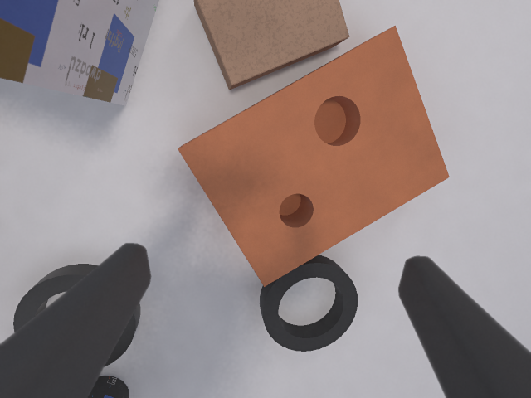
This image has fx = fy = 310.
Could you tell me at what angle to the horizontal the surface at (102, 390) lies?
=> ~90°
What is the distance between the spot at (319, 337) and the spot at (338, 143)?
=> ~22 centimeters
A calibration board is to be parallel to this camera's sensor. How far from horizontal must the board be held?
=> ~17°
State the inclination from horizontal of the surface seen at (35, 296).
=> ~0°
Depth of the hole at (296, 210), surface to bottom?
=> ~4 centimeters
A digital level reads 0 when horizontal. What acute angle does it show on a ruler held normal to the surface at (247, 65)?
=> ~90°
